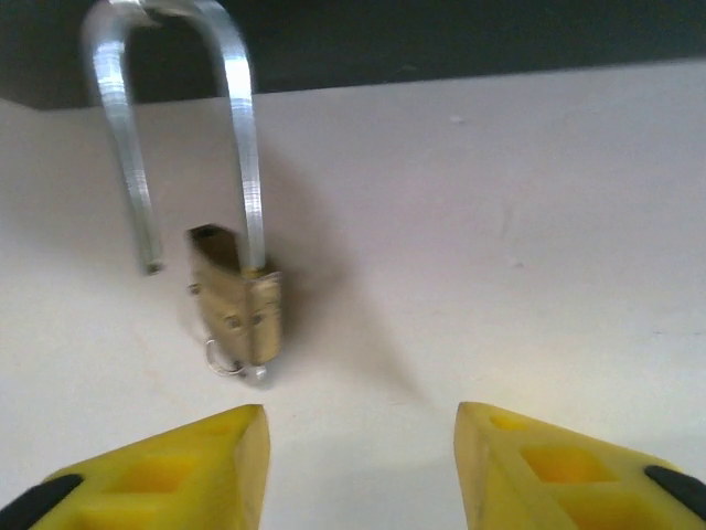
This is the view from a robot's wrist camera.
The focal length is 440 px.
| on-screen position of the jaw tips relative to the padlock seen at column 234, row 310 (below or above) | Below |
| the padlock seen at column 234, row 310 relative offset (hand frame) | Left: 2.9 cm / up: 1.8 cm / forward: 1.7 cm |
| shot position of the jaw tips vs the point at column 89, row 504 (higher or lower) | Higher |
